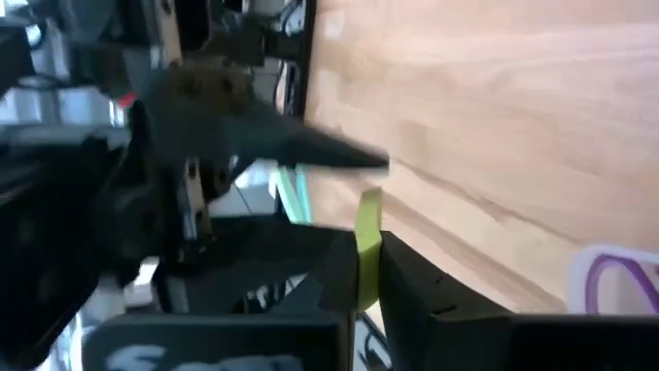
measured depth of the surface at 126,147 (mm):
130
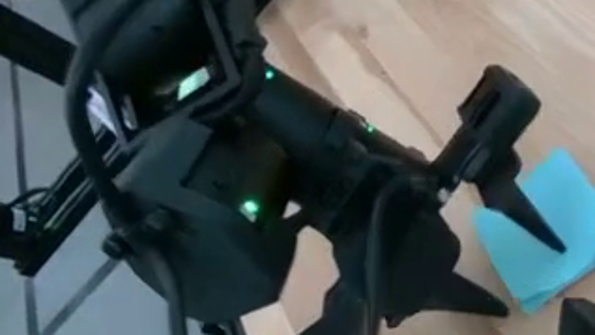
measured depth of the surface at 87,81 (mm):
268
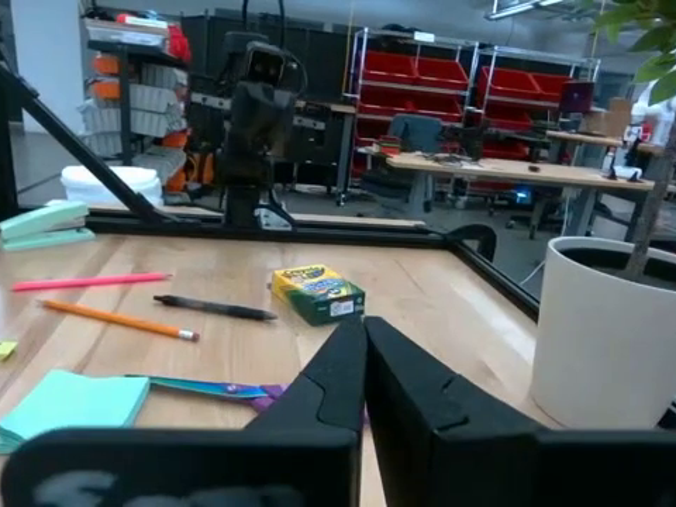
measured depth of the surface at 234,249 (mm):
691
